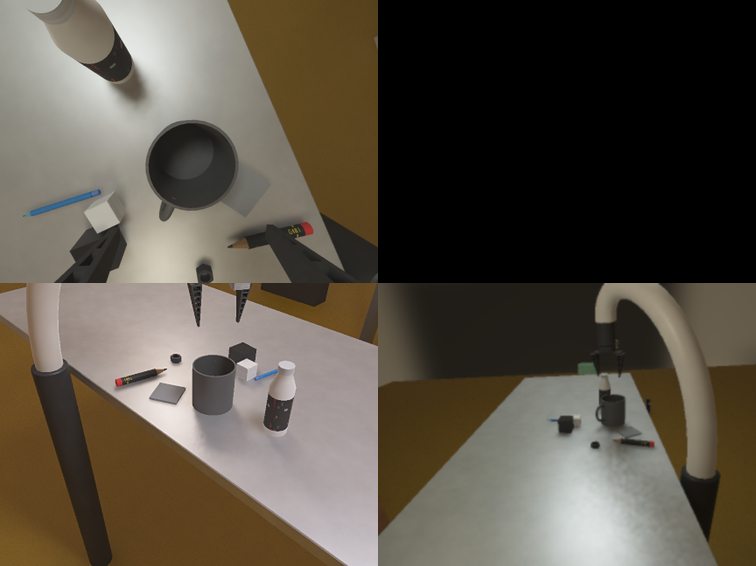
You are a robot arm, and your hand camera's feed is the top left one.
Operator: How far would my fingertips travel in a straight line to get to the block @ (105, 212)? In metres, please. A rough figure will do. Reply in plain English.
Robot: The block @ (105, 212) lies roughly 0.19 metres from the fingertips.
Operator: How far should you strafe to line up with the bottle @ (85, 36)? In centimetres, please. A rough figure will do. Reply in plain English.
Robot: The off-center distance of the bottle @ (85, 36) from the gripper centerline is 8 centimetres to the left.
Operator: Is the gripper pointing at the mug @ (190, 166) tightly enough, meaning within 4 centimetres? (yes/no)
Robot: yes
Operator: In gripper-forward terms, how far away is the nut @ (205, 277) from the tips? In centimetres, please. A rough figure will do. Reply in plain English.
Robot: The nut @ (205, 277) lies ahead of the gripper tips, along the gripper axis, by 16 centimetres.
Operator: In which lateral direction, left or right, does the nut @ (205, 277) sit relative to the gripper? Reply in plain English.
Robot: To grasp the nut @ (205, 277), the jaws have to slide right.
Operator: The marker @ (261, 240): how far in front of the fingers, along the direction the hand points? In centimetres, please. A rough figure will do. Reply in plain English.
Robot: The forward distance from the fingertips along the tool axis to the marker @ (261, 240) is 16 centimetres.
